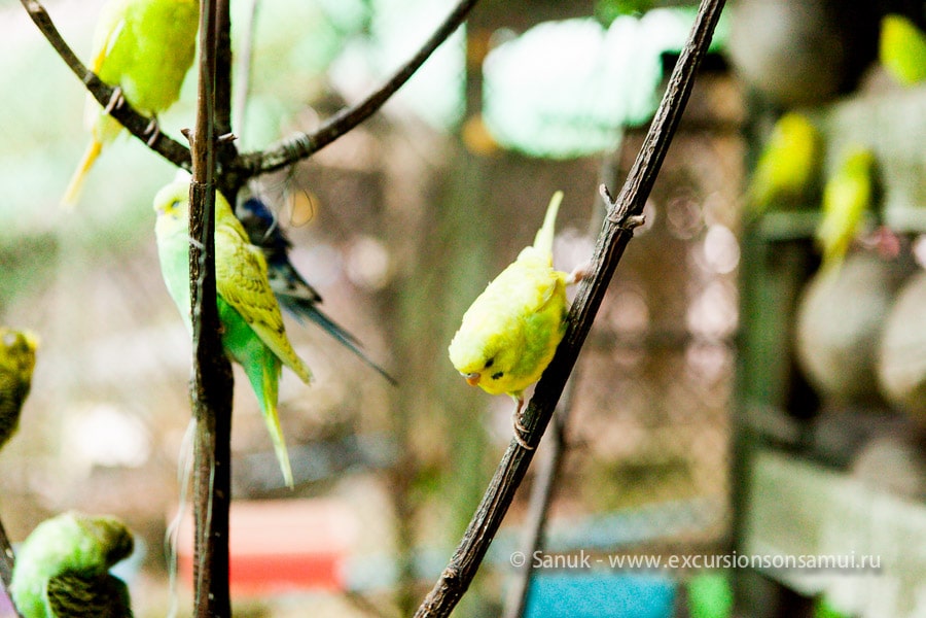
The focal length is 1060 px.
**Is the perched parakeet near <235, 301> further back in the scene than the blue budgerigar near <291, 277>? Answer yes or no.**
no

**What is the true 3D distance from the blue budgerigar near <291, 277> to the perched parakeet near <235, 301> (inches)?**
3.3

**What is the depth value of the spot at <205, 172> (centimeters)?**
45.6

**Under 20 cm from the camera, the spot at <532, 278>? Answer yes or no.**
no

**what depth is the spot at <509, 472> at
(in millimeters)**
493

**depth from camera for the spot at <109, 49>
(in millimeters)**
575

